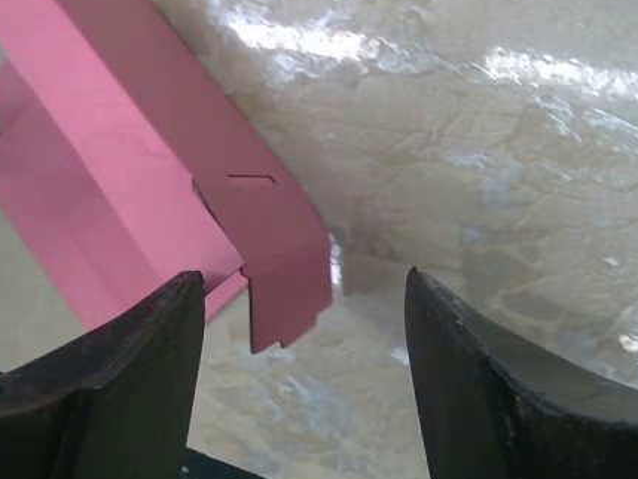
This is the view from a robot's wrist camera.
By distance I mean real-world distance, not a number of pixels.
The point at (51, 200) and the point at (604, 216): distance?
24.1 centimetres
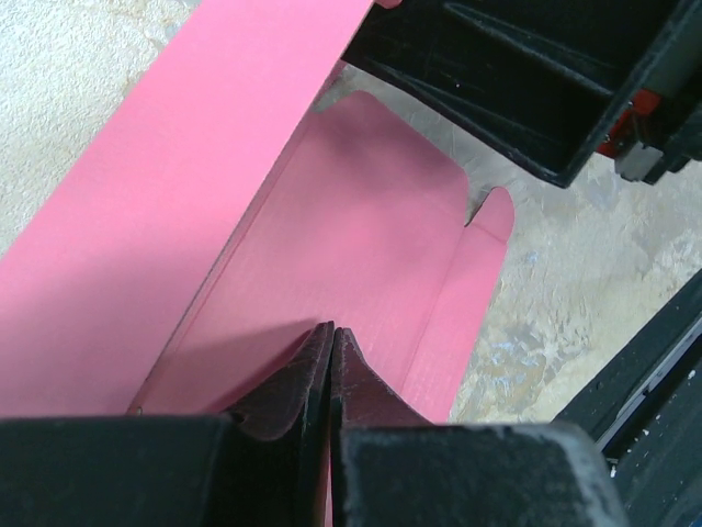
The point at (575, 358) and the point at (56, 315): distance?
21.5 centimetres
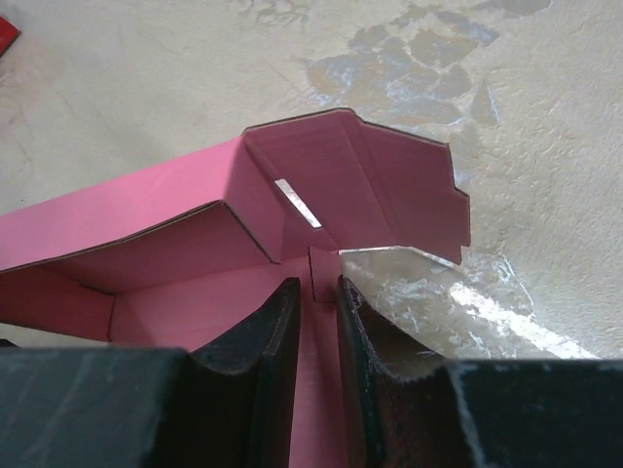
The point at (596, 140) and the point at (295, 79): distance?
13.9 centimetres
